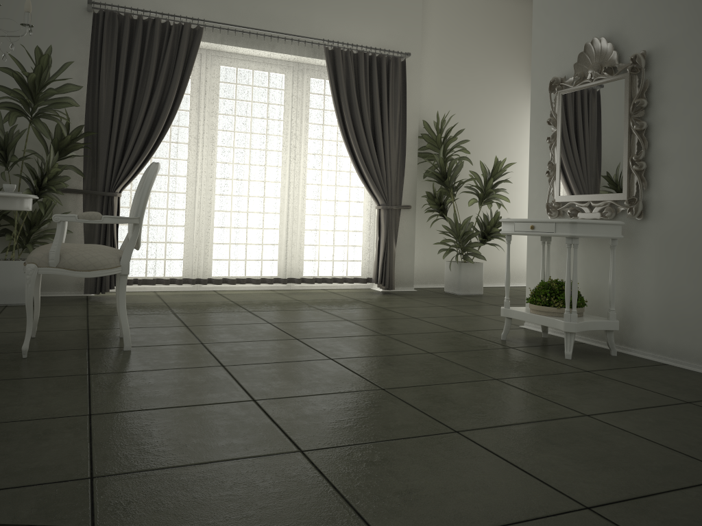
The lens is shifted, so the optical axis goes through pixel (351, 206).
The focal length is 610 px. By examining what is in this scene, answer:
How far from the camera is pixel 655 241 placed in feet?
11.7

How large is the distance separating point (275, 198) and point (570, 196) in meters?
3.07

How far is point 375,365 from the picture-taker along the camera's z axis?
124 inches

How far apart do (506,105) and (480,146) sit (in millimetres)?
692

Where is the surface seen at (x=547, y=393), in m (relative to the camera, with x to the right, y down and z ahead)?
(0.88, 0.84, 2.72)

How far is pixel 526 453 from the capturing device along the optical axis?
6.50 feet

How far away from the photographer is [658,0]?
11.9 ft

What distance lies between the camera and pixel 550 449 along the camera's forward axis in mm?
2018

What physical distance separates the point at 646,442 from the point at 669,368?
54.5 inches

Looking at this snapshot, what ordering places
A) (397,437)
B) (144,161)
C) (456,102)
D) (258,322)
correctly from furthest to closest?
(456,102), (144,161), (258,322), (397,437)

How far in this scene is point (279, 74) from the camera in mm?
6241

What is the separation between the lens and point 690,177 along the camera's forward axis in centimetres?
338

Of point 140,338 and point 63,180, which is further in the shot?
point 63,180

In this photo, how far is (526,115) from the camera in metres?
8.00

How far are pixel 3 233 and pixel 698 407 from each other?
5.01m

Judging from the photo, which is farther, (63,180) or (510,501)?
(63,180)

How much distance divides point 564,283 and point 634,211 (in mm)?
604

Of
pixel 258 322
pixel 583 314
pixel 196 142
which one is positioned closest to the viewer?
pixel 583 314

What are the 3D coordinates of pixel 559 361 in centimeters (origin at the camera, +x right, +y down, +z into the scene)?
(117, 87, 339)

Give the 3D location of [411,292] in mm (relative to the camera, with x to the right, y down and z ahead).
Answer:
(679, 966, 6773)

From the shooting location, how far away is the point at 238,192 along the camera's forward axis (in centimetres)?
604

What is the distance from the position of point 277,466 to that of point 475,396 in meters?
1.12

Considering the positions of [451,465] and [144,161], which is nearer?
[451,465]
